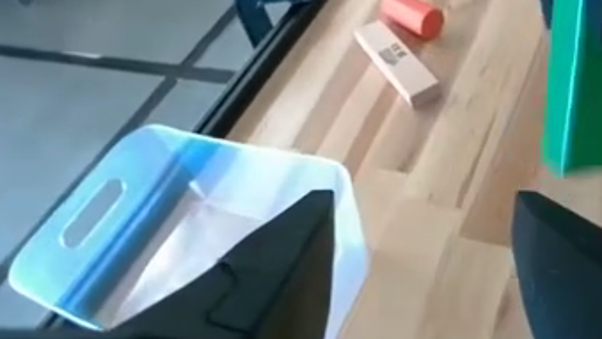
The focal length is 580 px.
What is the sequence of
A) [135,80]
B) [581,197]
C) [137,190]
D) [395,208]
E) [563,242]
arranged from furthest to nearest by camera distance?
1. [135,80]
2. [137,190]
3. [395,208]
4. [581,197]
5. [563,242]

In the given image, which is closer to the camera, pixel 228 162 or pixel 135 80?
pixel 228 162

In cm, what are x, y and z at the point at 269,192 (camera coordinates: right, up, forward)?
(-2.3, -1.7, 44.8)

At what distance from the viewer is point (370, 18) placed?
58.9cm

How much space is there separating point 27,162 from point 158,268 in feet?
6.87

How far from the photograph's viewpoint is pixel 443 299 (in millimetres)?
358

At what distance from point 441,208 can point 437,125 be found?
0.278 feet

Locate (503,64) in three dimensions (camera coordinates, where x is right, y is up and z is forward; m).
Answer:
(0.175, 0.091, 0.476)

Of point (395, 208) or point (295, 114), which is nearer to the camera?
point (395, 208)

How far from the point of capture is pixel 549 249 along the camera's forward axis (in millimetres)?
86

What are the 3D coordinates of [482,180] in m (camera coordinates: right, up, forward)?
(0.131, -0.008, 0.406)

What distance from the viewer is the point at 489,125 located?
43.8cm

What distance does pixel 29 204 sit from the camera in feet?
7.06

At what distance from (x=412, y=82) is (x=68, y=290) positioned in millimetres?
302

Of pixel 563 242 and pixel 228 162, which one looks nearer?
pixel 563 242

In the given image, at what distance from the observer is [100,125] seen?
7.740ft

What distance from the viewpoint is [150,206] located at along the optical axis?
0.47 meters

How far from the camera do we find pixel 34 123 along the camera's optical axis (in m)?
2.52

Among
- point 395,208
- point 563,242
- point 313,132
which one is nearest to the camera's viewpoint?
point 563,242

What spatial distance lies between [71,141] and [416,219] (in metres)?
2.17

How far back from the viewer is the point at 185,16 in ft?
9.07

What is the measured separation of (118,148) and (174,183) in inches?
2.39

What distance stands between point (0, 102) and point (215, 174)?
8.668 ft
